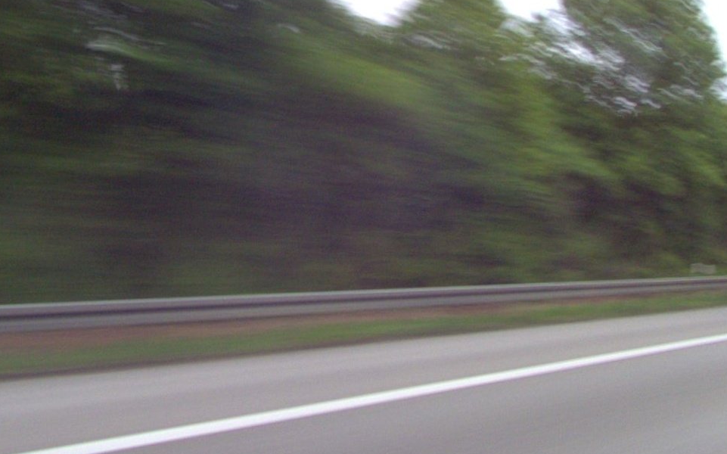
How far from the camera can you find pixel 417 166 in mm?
20685

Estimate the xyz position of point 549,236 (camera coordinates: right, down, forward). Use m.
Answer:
(5.70, 0.28, 23.75)

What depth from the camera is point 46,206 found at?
1257 cm

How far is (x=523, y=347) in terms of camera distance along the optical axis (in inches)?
448

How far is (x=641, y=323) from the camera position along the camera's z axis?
1548 centimetres

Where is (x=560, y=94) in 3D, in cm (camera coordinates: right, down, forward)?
(731, -476, 2891)

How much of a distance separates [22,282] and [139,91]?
4755 mm

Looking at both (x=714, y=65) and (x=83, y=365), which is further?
(x=714, y=65)

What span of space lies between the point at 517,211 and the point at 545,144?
2752 millimetres

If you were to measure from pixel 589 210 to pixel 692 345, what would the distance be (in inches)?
632

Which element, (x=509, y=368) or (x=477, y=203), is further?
(x=477, y=203)

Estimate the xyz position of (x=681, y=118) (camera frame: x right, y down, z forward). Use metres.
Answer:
(11.99, -3.93, 29.65)

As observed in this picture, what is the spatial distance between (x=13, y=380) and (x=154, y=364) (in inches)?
66.9

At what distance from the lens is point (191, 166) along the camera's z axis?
15.4 meters

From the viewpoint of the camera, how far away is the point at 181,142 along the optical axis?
14750 mm

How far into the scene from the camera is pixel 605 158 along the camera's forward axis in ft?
93.5

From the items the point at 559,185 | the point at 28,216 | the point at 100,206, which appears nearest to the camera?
the point at 28,216

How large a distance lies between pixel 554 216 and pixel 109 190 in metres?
14.9

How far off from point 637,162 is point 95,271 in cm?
2034

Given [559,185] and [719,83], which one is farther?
[719,83]

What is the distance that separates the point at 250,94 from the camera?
15486mm

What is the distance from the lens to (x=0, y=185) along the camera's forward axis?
12471 millimetres

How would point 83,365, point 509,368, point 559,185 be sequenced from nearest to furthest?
point 83,365 < point 509,368 < point 559,185
